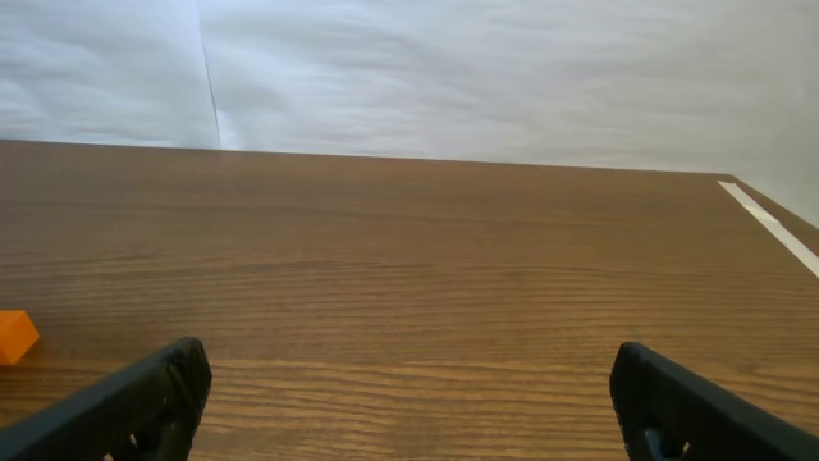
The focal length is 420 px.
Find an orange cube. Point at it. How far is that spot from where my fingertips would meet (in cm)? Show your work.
Where the fingertips would meet: pixel (408, 363), depth ≈ 9.9 cm
Orange cube: pixel (27, 338), depth ≈ 29.6 cm
Ahead = object depth − fingertip depth = 29.6 − 9.9 = 19.7 cm
Right of the fingertips ≈ -27.0 cm
Down from the fingertips ≈ 4.3 cm
Distance = √(ahead² + right² + down²) = √(19.7² + (-27.0)² + 4.3²) = 33.7 cm
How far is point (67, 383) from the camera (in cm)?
27.6
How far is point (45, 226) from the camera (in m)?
0.43
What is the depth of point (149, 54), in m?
0.54
